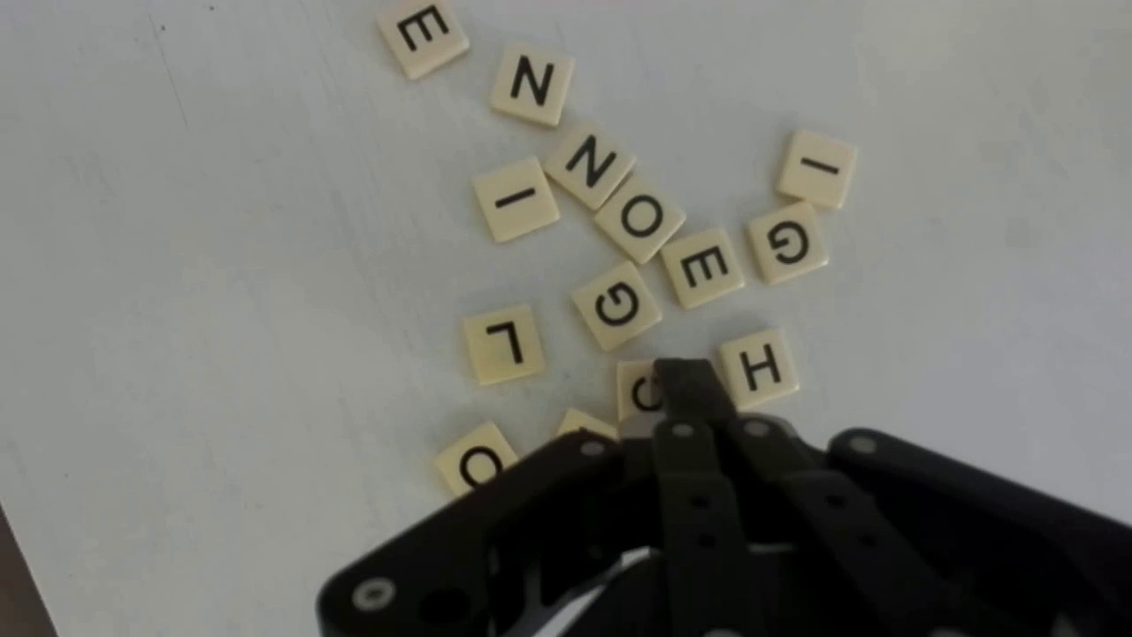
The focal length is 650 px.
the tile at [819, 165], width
about 1.9 cm
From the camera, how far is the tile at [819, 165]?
about 17.7 cm
